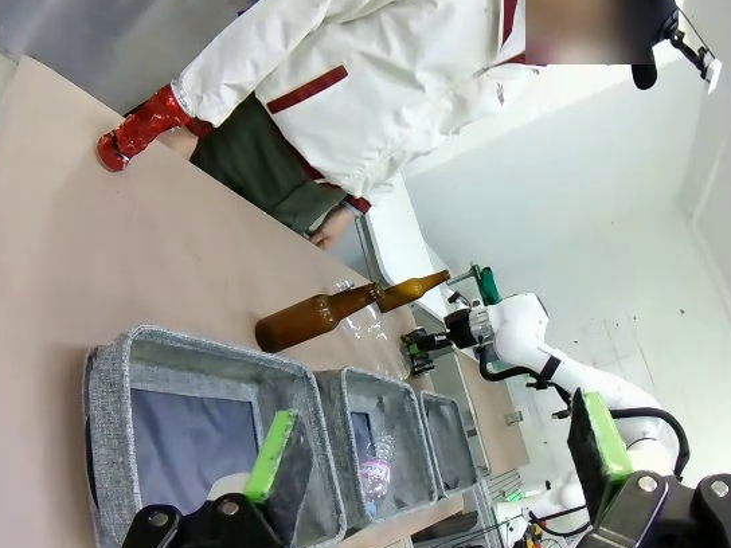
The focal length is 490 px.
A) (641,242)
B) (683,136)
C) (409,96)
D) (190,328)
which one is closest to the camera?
(190,328)

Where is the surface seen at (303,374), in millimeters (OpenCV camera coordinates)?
(-77, 124, 589)

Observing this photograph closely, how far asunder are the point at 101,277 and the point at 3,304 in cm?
12.8

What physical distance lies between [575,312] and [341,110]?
305.0 cm

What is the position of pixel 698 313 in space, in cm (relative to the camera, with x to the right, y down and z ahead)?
(232.7, 26.5, 284.6)

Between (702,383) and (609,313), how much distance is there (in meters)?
0.864

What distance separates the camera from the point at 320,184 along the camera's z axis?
3.032 feet

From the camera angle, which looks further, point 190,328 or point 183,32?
point 183,32

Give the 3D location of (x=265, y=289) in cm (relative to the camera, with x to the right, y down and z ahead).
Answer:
(-15.7, 2.4, 75.3)

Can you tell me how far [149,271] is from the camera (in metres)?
0.531

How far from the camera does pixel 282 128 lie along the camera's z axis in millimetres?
815

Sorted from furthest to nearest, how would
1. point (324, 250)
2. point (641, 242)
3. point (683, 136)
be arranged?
1. point (641, 242)
2. point (683, 136)
3. point (324, 250)

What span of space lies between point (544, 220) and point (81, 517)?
319.7 cm

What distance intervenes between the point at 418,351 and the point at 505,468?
1.374 m

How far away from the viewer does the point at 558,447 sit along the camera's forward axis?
3039 millimetres

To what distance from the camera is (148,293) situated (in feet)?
1.691

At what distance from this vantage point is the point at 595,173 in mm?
2733

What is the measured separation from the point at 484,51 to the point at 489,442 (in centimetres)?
182.6

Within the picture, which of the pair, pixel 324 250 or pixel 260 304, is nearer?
pixel 260 304

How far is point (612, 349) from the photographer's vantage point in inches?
123.35

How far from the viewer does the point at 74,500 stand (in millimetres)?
328

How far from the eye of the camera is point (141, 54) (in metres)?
2.108

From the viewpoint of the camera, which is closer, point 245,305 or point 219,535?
point 219,535
